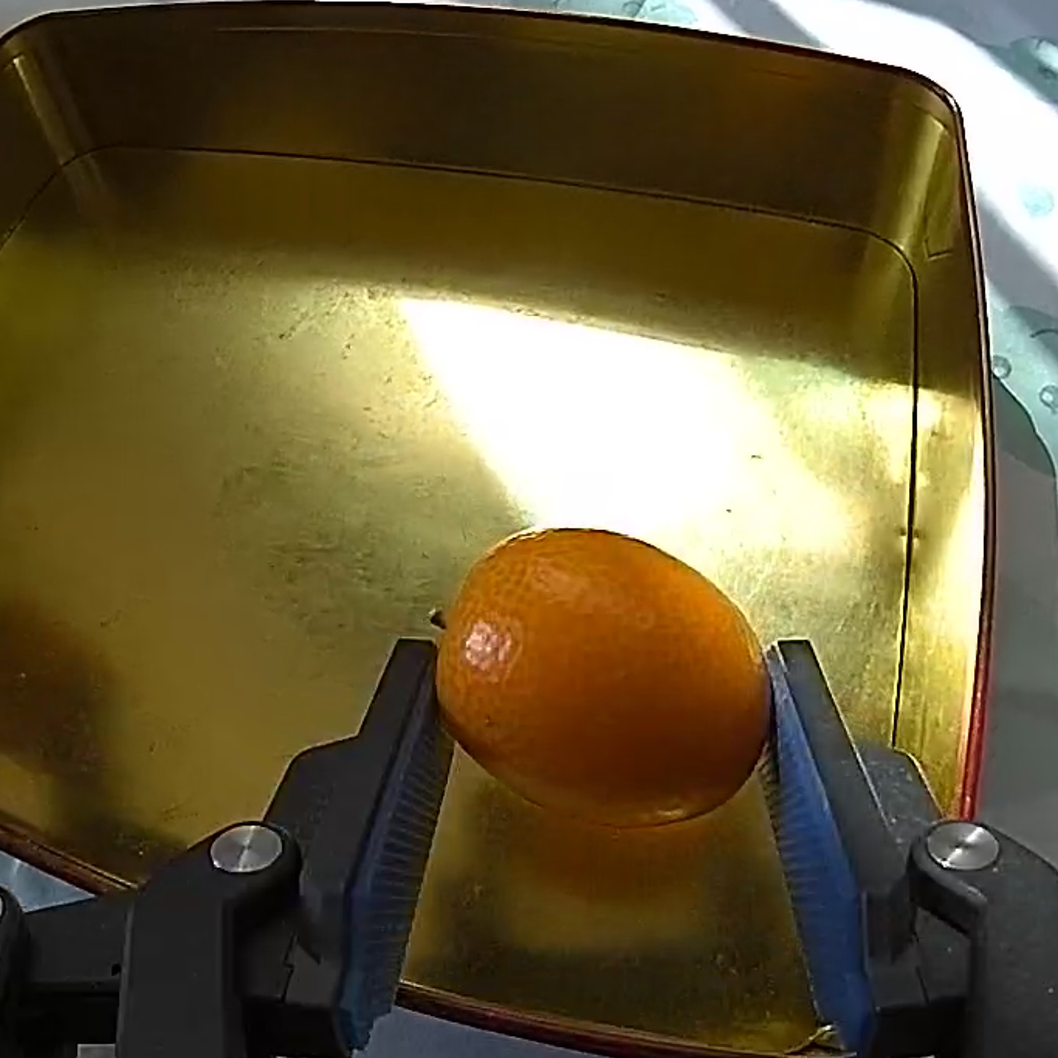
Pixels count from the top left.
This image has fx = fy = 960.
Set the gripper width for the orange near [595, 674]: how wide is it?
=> 1.6 inches
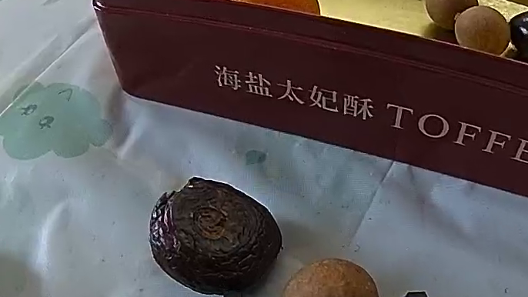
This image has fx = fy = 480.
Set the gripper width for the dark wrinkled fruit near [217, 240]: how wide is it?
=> 1.4 inches
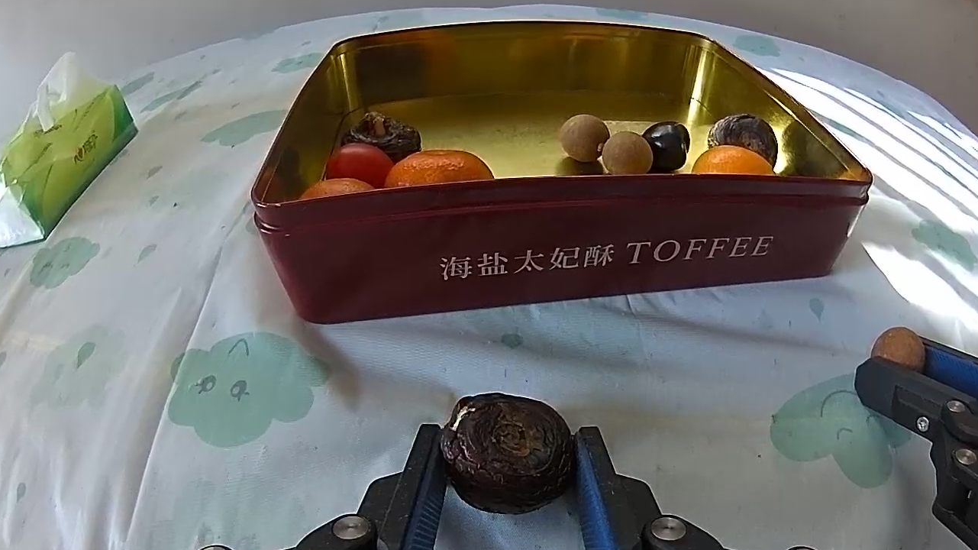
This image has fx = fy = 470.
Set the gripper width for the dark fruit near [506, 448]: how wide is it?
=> 1.2 inches
